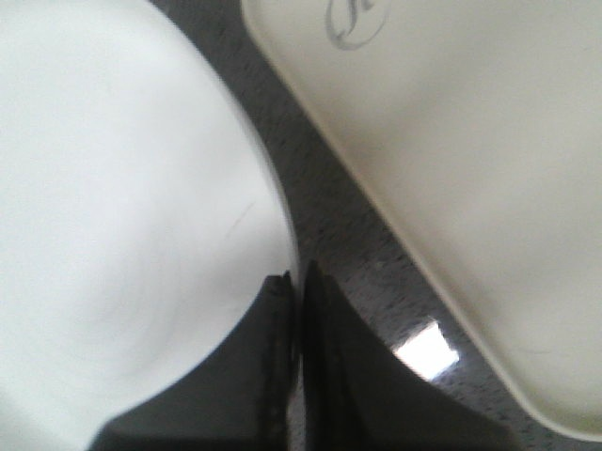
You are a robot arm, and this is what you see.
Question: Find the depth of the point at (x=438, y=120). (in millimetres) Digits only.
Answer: 210

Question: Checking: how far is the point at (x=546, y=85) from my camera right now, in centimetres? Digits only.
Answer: 19.7

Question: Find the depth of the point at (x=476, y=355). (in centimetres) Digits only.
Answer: 20.5

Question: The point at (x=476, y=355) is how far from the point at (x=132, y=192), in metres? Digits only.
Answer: 0.160

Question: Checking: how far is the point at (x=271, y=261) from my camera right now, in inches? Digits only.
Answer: 5.5

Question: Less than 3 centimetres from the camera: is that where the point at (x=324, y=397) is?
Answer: No

